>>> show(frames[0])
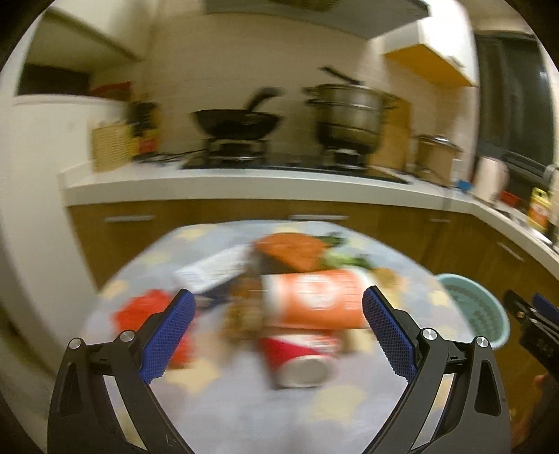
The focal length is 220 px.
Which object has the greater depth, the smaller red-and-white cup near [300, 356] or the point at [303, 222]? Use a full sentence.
Between the point at [303, 222] and the smaller red-and-white cup near [300, 356], the one that lies farther from the camera is the point at [303, 222].
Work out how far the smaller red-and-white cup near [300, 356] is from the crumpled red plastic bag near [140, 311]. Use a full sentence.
The vector from the smaller red-and-white cup near [300, 356] to the crumpled red plastic bag near [140, 311] has a length of 15.9 cm.
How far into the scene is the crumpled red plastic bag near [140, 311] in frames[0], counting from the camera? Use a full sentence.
The estimated depth of the crumpled red plastic bag near [140, 311] in frames[0] from the camera is 17.0 cm.
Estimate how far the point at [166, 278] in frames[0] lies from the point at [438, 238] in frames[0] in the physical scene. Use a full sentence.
In the real scene, the point at [438, 238] in frames[0] and the point at [166, 278] in frames[0] are separated by 90.3 cm, point to point.
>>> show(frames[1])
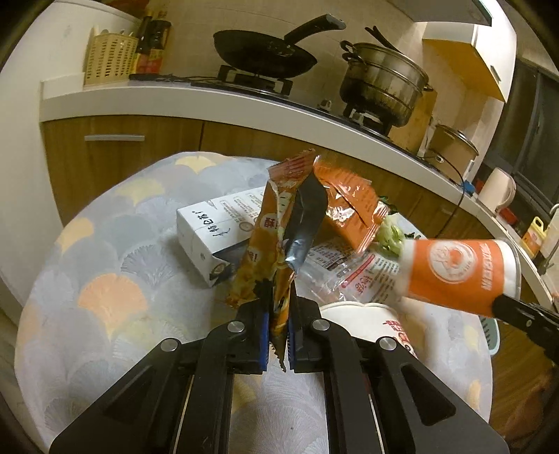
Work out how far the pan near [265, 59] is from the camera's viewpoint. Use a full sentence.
Seen from the camera, the pan near [265, 59] lies at a depth of 40.8 cm.
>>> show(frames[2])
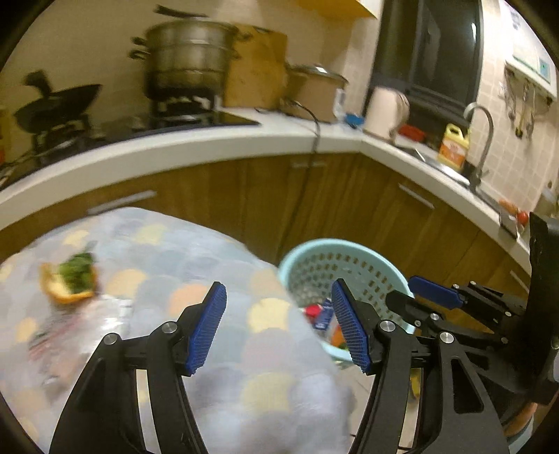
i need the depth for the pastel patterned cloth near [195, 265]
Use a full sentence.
From the viewpoint of this photo, the pastel patterned cloth near [195, 265] is 26.5 cm away.
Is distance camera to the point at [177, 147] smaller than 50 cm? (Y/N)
Y
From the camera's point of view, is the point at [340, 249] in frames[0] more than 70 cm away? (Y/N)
N
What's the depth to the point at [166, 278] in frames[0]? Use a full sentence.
By my estimate, the point at [166, 278] in frames[0] is 28.6 cm from the camera.
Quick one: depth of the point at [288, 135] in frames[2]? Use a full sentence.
The distance from the camera to the point at [288, 135] in frames[2] is 49.3 cm.
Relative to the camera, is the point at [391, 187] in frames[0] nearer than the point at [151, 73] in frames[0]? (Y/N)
Y
